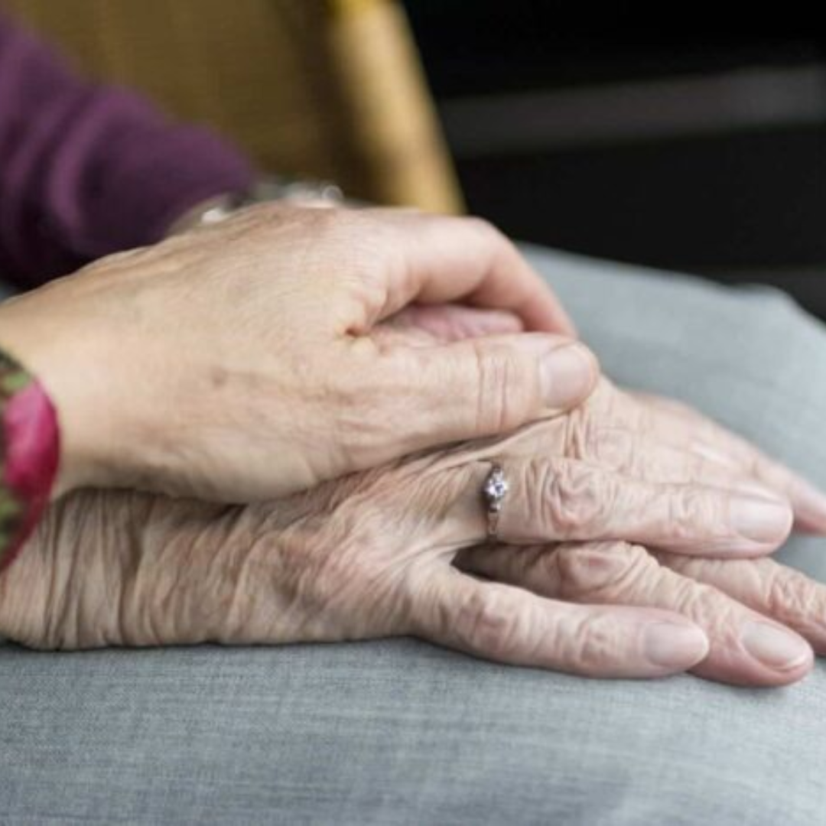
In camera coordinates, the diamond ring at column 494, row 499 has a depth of 55 cm.
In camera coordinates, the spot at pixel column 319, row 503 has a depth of 56 cm.
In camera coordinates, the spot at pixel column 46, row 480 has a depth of 51 cm.
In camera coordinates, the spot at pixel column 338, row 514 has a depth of 55 cm.
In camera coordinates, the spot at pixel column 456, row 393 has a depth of 55 cm.
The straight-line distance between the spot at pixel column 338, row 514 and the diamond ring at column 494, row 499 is 4 cm.
